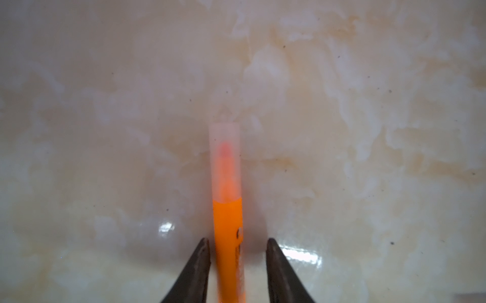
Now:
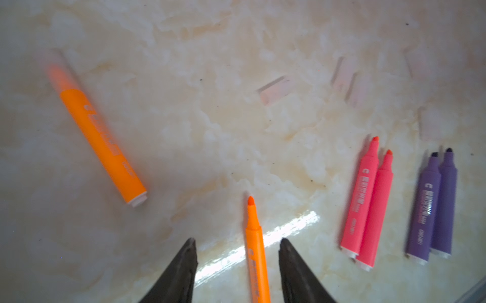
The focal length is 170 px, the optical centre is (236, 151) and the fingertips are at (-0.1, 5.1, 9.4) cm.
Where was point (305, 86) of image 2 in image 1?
out of view
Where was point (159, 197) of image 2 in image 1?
out of view
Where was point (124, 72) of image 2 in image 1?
[303, 184]
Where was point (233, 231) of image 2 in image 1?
out of view
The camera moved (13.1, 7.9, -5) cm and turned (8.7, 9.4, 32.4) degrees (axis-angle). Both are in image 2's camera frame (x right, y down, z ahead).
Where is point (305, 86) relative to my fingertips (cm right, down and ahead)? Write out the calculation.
In image 1: out of view, so can't triangulate
Estimated depth ≈ 18.9 cm
Right of the camera ≈ 7.7 cm
Down from the camera ≈ -6.7 cm
From the fingertips = (right, down, depth) − fingertips = (7.7, -6.7, 18.9) − (-0.1, 5.1, 9.4) = (7.8, -11.8, 9.5) cm
Is that point where the fingertips would close? no
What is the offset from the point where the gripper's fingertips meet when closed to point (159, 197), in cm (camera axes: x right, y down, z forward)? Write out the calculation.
In image 1: out of view, so can't triangulate
Estimated depth ≈ 14.6 cm
Right of the camera ≈ -6.6 cm
Down from the camera ≈ 3.7 cm
From the fingertips = (right, down, depth) − fingertips = (-6.6, 3.7, 14.6) − (-0.1, 5.1, 9.4) = (-6.5, -1.4, 5.2) cm
Is that point where the fingertips would close? no
